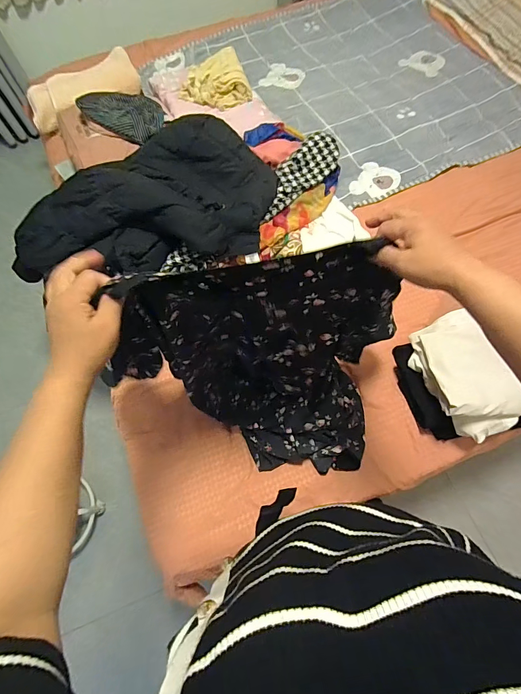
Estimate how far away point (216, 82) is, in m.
1.098
